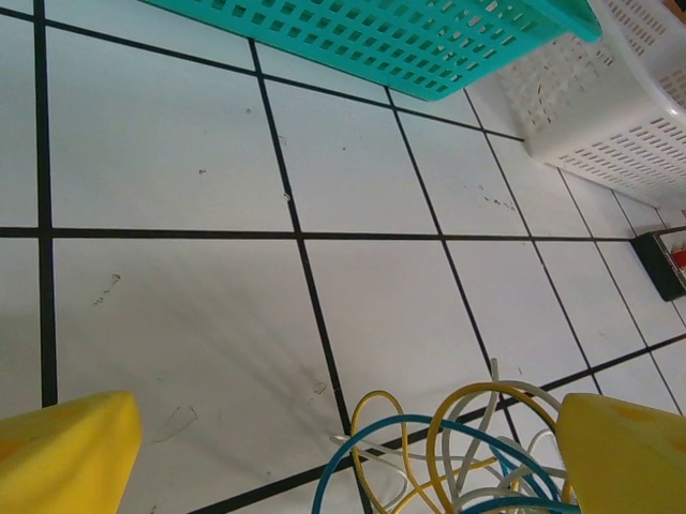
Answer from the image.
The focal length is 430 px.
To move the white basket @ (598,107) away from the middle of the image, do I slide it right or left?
right

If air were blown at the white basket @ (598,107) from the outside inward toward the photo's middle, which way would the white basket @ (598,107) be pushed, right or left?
left

